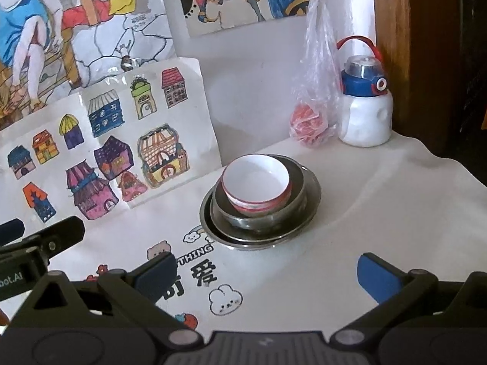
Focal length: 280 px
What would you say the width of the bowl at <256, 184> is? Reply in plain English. About 3.4 inches across.
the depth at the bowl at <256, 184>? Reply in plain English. 14.6 inches.
